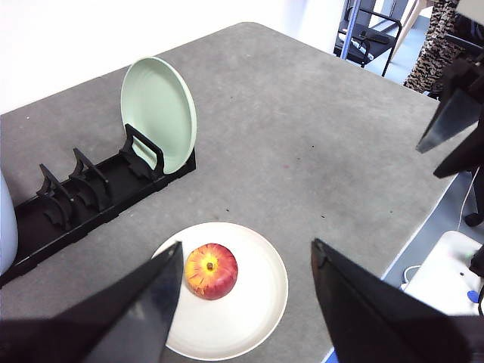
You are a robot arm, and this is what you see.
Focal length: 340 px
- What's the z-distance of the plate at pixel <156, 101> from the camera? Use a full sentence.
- The estimated depth of the plate at pixel <156, 101> from the camera is 616 millimeters.
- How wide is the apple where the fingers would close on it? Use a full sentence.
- The apple has a width of 74 millimeters.
